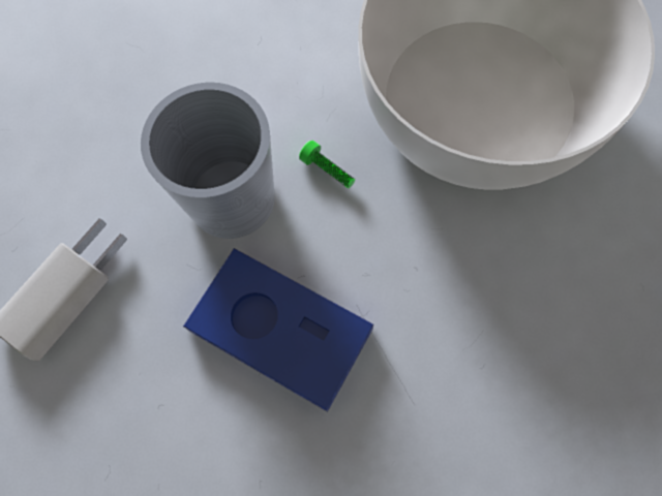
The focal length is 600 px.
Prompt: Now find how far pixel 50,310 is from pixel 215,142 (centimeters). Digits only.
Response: 10.1

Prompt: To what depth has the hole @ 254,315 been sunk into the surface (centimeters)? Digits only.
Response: 0.6

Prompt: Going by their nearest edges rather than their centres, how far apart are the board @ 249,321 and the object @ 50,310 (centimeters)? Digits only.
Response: 4.2

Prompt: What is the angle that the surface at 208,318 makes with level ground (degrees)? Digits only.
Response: 0

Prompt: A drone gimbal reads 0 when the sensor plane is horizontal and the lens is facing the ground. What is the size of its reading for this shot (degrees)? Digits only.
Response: 19

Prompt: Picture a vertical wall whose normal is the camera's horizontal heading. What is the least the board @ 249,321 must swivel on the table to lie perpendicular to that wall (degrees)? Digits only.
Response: 57

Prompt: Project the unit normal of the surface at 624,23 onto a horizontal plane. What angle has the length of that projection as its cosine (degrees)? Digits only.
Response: 5

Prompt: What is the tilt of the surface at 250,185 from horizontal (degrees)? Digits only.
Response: 86

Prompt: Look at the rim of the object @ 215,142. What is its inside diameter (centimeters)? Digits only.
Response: 4.3

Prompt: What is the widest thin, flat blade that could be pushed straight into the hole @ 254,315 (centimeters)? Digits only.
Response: 2.0

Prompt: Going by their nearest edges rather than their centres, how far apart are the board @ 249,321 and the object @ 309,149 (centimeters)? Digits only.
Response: 5.1

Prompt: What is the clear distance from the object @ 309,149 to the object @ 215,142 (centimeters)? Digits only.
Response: 1.5

